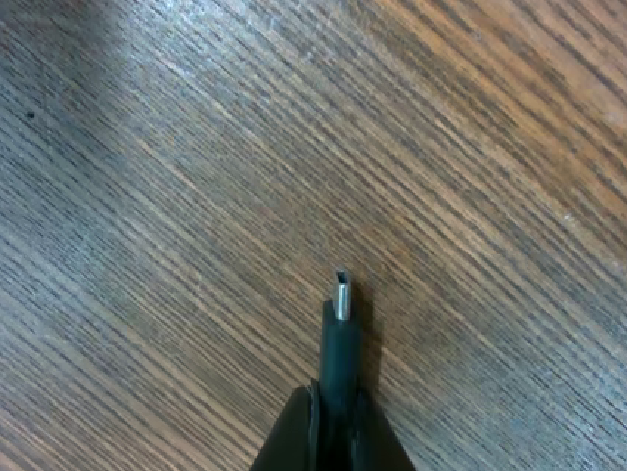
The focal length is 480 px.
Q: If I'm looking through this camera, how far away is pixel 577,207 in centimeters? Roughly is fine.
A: About 8cm from the camera.
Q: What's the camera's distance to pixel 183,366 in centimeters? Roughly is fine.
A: Its depth is about 10cm.
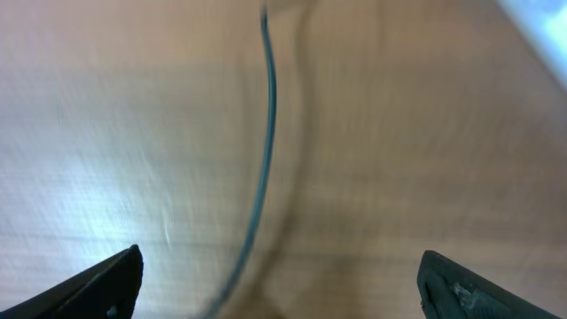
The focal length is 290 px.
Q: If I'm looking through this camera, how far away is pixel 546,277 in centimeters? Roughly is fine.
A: About 12cm from the camera.
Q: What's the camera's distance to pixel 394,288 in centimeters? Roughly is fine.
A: Its depth is about 12cm.
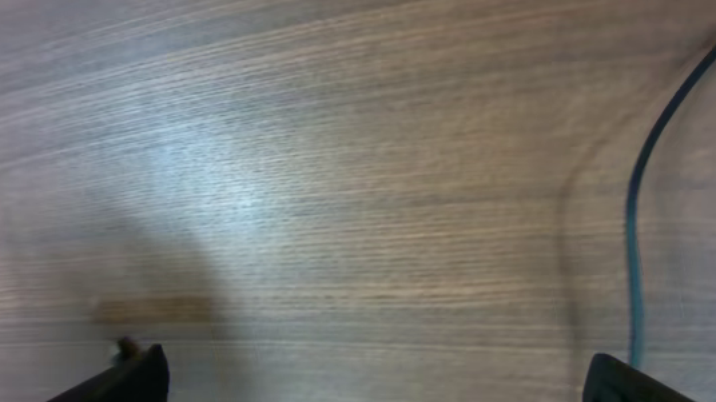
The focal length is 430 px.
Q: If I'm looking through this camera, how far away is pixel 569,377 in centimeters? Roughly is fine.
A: About 20cm from the camera.
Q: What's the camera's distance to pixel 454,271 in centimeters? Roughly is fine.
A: Its depth is about 21cm.
